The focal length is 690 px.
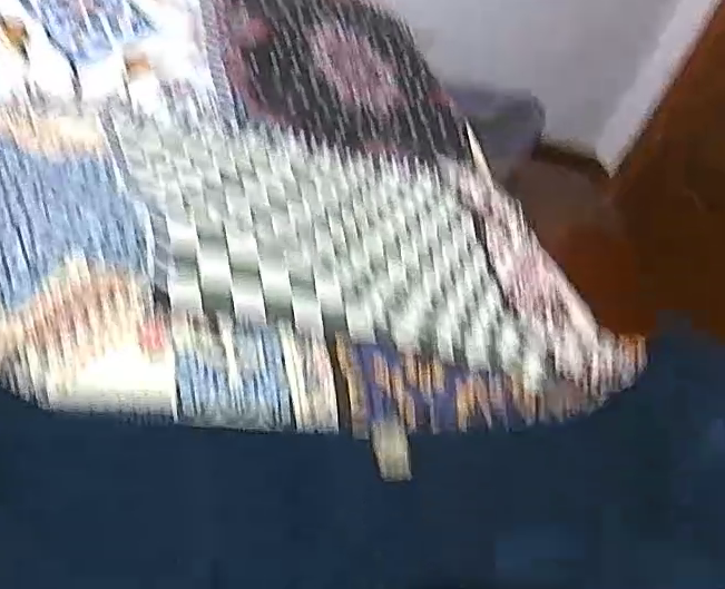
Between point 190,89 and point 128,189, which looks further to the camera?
point 190,89

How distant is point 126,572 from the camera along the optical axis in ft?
0.551

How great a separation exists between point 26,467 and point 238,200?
201 millimetres

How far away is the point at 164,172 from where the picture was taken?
0.343 m

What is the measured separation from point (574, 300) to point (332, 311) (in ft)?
0.927

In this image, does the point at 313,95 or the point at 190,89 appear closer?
the point at 190,89

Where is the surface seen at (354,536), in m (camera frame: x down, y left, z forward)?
(0.080, 0.001, 0.221)

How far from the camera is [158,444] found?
206 mm

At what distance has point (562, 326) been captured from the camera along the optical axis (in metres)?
0.480

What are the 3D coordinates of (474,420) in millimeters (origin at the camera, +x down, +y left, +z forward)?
(59, -56, 332)

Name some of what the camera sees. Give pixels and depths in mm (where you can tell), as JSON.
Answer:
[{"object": "dark blue garment", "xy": [286, 541]}, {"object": "patterned bed cover", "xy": [128, 185], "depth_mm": 302}]

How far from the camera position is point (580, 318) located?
50.5cm

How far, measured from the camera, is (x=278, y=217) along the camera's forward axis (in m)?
0.356

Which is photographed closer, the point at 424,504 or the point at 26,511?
the point at 26,511

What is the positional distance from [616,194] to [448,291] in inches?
73.25

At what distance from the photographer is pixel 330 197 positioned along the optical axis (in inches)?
16.67

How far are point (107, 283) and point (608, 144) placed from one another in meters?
2.151

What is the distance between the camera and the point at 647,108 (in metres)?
1.976
